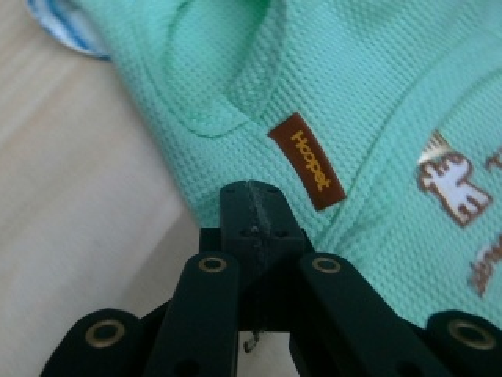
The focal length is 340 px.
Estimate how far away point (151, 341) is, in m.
0.061
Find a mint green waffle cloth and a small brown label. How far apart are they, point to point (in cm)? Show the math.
Mint green waffle cloth: at (392, 69), depth ≈ 11.6 cm
Small brown label: at (292, 137), depth ≈ 10.1 cm
Offset across the image ≈ 4.6 cm
Depth offset = 11.6 - 10.1 = 1.5 cm
Distance = sqrt(offset across the image^2 + depth offset^2) = sqrt(4.6^2 + 1.5^2) = 4.8 cm
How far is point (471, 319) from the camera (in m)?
0.059
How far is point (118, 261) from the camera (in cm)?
11.2
